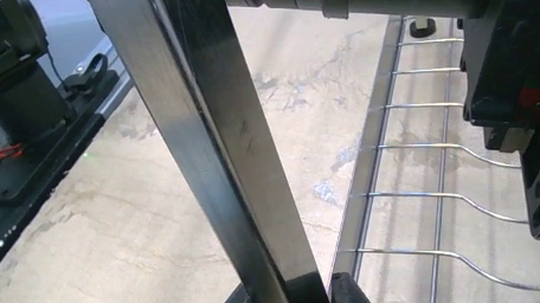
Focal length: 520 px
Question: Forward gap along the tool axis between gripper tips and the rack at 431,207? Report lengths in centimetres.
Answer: Approximately 12.9 cm

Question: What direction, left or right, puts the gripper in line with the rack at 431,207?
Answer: Right

